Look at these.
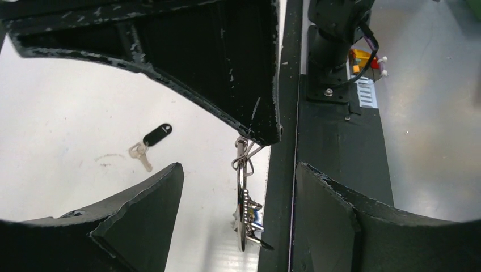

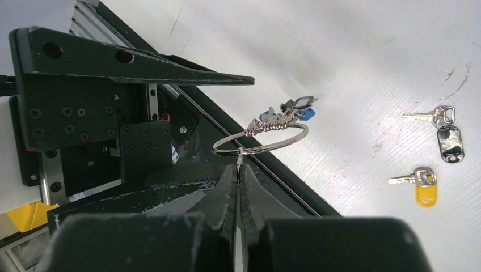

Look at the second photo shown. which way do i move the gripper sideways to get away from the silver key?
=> Left
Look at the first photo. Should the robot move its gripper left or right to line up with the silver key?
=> Left
